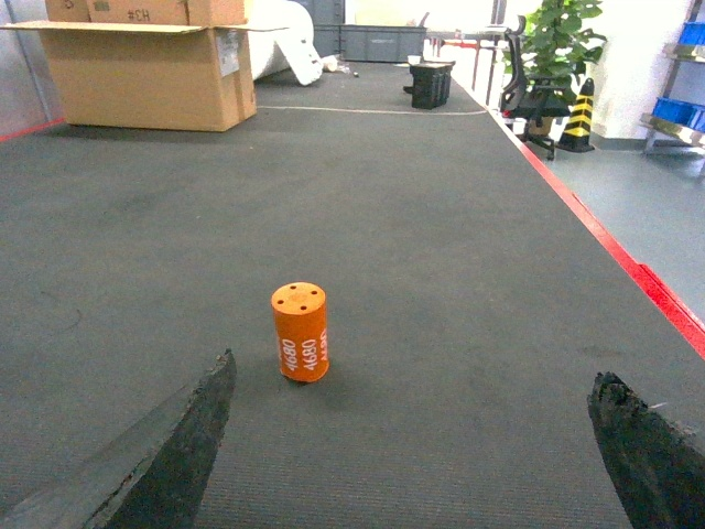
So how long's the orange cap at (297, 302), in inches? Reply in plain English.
In the real world, the longest dimension of the orange cap at (297, 302) is about 3.4 in.
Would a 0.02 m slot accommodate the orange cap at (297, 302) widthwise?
No
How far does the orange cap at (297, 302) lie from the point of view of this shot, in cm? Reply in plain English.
Looking through the camera, the orange cap at (297, 302) is about 36.3 cm away.
